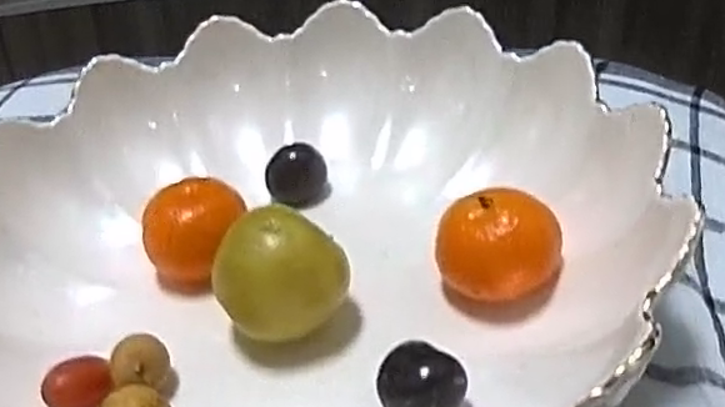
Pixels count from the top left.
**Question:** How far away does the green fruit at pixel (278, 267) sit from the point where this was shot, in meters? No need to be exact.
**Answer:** ~0.25 meters.

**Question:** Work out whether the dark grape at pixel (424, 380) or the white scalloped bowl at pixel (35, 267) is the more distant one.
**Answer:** The white scalloped bowl.

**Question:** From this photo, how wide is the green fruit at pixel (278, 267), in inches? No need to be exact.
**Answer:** ~2 inches.

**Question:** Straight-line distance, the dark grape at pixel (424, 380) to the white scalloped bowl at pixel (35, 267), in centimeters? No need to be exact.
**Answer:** ~17 centimeters.

